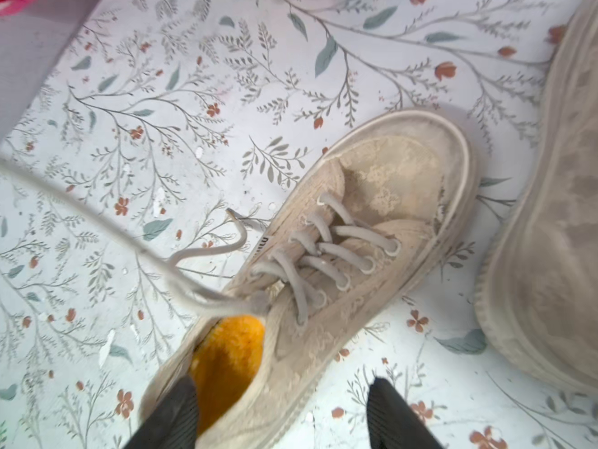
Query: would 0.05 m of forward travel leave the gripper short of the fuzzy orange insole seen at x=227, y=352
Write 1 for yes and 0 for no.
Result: 1
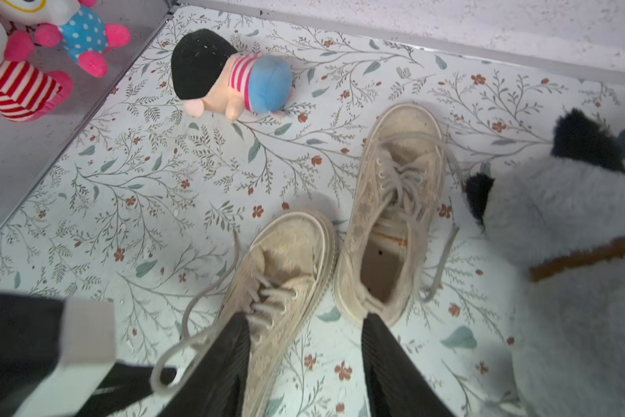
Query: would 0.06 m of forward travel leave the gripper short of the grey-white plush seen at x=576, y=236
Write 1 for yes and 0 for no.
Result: 1
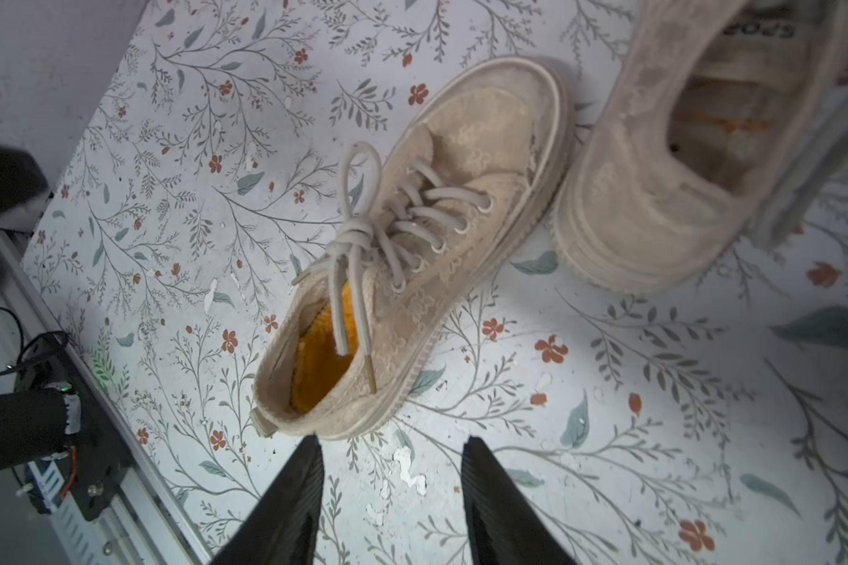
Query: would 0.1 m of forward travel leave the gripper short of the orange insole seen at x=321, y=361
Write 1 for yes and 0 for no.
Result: 0
